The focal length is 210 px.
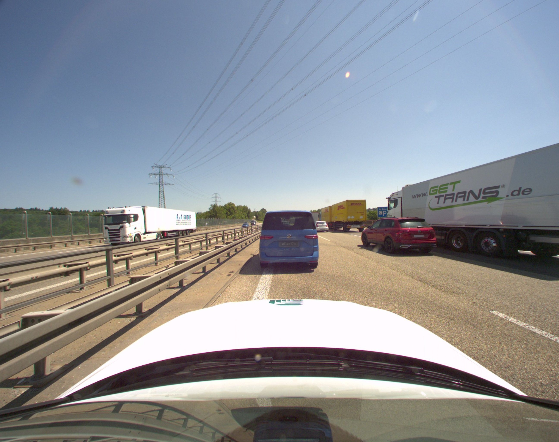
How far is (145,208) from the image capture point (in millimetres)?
23704

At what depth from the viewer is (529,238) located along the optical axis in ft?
22.9

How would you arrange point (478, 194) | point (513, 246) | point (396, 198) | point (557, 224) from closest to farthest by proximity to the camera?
point (557, 224)
point (513, 246)
point (478, 194)
point (396, 198)

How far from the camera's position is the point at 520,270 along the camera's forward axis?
598 cm

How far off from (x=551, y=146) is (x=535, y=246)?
3227 millimetres

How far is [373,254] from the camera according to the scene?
914cm

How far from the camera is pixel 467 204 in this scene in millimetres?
9057

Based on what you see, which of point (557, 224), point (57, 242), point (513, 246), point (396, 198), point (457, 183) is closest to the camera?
point (557, 224)

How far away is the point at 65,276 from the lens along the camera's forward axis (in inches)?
183

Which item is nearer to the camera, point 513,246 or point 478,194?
point 513,246

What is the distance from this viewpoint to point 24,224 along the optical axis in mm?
19403

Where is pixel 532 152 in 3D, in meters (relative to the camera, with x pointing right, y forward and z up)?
(7.91, 6.64, 2.12)

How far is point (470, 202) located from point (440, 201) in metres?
1.65

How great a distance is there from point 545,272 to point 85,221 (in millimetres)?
36912

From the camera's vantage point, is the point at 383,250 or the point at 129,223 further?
the point at 129,223

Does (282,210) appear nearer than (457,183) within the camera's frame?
Yes

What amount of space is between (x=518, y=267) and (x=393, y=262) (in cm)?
337

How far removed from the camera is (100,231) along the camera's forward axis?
27.5 metres

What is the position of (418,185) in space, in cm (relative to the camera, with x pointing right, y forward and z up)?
(790, 1222, 200)

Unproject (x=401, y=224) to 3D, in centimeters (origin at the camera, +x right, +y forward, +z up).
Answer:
(507, 896, -22)

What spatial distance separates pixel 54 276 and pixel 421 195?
14995 millimetres

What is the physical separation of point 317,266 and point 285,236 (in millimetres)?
1376

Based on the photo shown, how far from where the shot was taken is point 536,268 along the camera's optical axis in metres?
6.12
